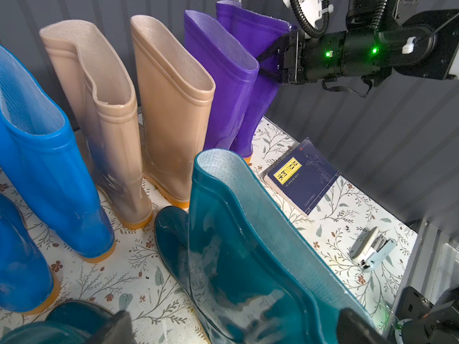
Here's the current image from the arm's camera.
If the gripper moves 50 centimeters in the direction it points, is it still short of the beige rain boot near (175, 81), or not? No
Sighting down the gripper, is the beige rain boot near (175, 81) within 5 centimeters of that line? No
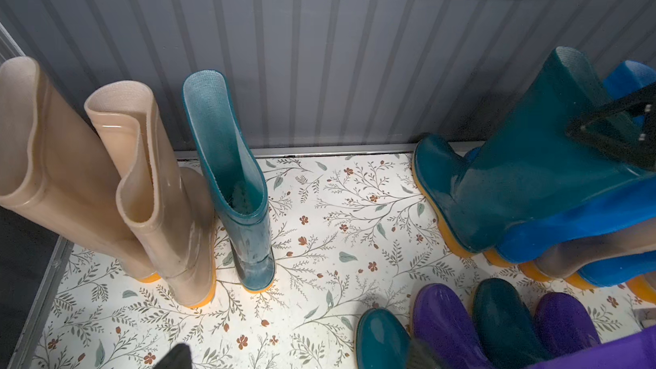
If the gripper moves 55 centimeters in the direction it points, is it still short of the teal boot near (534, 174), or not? No
